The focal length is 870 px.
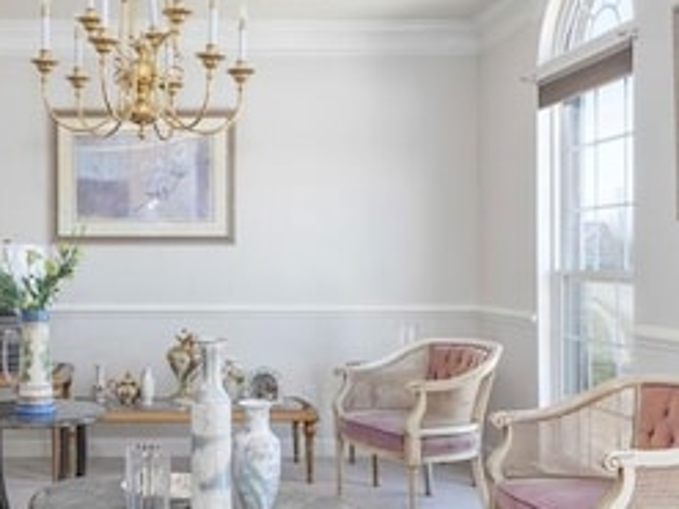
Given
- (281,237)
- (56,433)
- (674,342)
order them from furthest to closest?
(281,237) → (56,433) → (674,342)

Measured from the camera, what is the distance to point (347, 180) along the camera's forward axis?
17.9 ft

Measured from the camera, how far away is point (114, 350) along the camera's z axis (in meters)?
5.10

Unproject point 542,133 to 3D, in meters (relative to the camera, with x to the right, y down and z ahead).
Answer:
(0.99, -0.61, 4.86)

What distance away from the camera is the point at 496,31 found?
5.37 metres

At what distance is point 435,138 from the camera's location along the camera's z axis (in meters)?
5.59

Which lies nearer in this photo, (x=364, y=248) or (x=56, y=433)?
(x=56, y=433)

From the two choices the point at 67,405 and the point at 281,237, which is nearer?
the point at 67,405

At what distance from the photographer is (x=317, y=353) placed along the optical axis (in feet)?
17.7

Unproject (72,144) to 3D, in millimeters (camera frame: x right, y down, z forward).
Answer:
(-1586, -662, 5018)

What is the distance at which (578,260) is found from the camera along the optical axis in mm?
4653

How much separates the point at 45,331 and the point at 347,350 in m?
2.24

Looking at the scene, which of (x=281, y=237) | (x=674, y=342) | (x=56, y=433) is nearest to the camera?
(x=674, y=342)

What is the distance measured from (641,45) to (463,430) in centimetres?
181

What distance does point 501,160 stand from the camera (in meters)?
5.30

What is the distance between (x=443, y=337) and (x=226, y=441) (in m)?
3.18

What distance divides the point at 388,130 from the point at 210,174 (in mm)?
1123

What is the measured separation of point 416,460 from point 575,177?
1.67 m

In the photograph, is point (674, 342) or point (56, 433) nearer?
point (674, 342)

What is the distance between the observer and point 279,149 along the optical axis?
535 centimetres

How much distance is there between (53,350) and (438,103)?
9.11 feet

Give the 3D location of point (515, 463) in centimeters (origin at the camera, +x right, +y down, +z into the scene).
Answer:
(81, 101, 445)

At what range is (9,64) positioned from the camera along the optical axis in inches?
195
